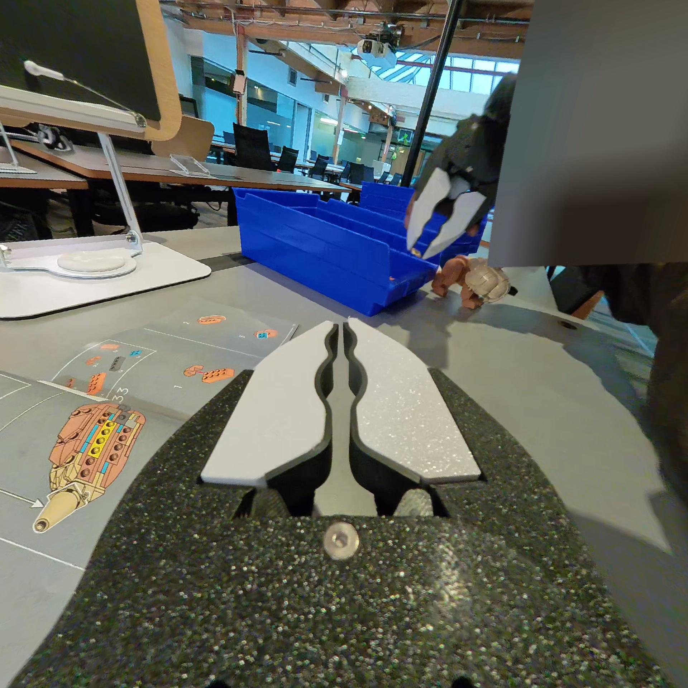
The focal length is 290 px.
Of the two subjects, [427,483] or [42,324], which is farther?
[42,324]

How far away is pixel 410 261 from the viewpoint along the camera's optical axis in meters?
0.528

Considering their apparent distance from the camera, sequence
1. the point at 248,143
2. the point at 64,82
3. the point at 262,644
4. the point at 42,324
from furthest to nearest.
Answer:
1. the point at 248,143
2. the point at 64,82
3. the point at 42,324
4. the point at 262,644

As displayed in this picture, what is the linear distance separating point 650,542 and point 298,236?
447mm

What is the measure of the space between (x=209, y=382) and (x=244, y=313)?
0.472ft

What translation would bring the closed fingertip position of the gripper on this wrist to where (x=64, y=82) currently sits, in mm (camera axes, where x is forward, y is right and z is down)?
(155, -289, -262)

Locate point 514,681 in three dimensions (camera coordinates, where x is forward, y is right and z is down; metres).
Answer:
(0.037, 0.022, 0.043)

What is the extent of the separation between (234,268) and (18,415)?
1.118 ft

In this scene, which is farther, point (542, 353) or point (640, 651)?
point (542, 353)

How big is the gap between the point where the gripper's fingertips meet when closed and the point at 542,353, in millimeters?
395

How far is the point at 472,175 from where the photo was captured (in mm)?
324

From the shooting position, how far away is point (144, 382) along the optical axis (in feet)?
0.645

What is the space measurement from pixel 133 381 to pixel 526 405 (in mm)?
350

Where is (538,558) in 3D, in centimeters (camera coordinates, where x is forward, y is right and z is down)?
(5.1, 3.4, 3.8)

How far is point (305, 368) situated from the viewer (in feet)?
0.316

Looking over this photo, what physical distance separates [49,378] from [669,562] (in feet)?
1.380

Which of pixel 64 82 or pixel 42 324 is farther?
pixel 64 82

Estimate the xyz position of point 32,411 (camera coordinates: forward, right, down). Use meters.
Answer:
(0.145, -0.156, 0.034)

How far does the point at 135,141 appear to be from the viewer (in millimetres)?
1875

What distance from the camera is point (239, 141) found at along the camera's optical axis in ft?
8.796

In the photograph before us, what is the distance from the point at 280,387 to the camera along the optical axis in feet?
0.289

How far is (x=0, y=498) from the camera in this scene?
0.397 ft

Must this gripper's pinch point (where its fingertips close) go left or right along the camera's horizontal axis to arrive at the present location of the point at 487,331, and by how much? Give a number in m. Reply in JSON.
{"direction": "right", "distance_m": 0.221}

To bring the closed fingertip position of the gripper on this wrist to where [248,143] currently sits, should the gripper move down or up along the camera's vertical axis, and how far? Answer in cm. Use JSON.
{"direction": "up", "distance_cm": 190.5}

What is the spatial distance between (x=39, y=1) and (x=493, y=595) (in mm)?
533

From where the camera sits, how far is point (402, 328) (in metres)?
0.391

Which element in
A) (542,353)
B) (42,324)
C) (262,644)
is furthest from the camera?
(542,353)
